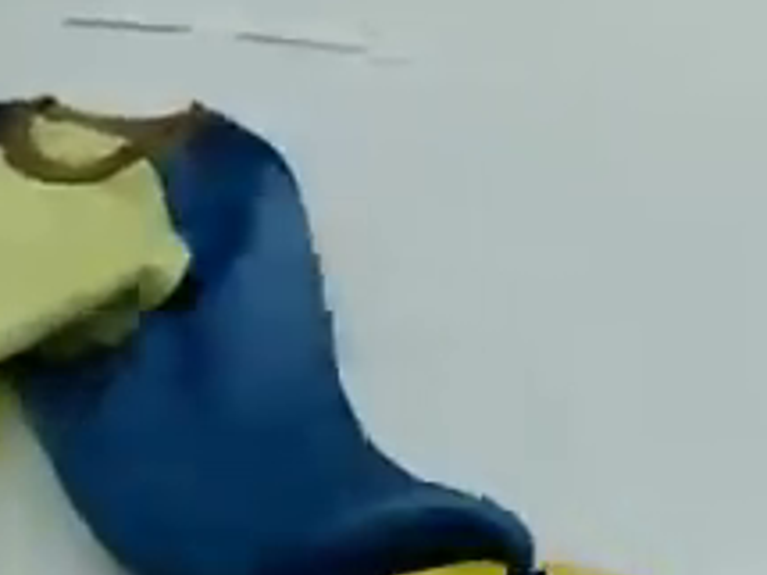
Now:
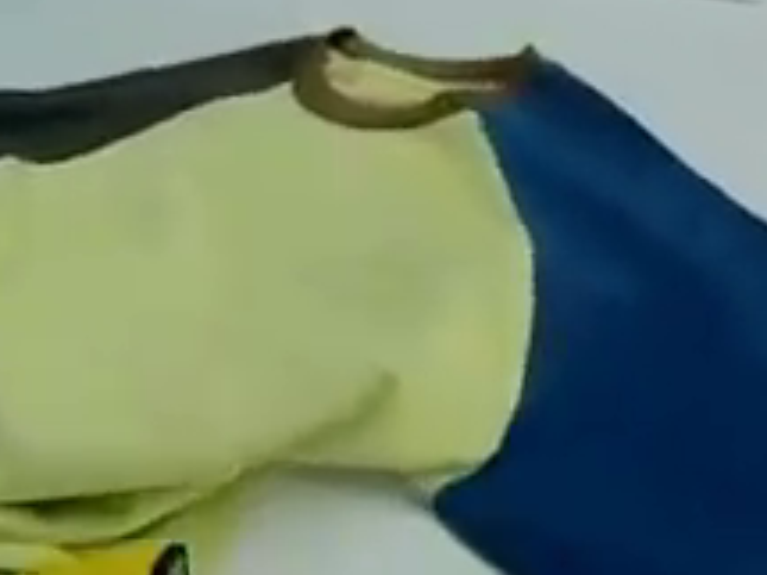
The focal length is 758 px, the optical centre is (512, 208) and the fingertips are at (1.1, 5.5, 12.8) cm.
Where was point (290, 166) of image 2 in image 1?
out of view
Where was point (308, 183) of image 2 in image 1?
[12, 231]
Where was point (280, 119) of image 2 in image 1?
out of view
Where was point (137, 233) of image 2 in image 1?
out of view
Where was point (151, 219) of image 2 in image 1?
out of view
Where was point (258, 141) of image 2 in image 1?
out of view
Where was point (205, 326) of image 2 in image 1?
out of view
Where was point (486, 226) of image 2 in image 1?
[157, 264]
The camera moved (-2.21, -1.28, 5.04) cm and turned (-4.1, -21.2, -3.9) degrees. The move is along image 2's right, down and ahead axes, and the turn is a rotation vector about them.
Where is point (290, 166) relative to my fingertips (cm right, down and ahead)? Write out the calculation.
In image 1: out of view, so can't triangulate
Depth ≈ 28.7 cm
Right of the camera ≈ -8.7 cm
Down from the camera ≈ -1.7 cm
Offset = (right, down, depth) - fingertips = (-8.7, -1.7, 28.7) - (1.1, 5.5, 12.8) = (-9.8, -7.2, 15.9) cm
Between the fingers? no
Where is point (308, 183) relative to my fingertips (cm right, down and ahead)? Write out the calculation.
In image 1: (12, 231)
Lens distortion: too large to triangulate
Depth ≈ 27.5 cm
Right of the camera ≈ -7.6 cm
Down from the camera ≈ -0.9 cm
Offset = (right, down, depth) - fingertips = (-7.6, -0.9, 27.5) - (1.1, 5.5, 12.8) = (-8.7, -6.4, 14.7) cm
Between the fingers? no
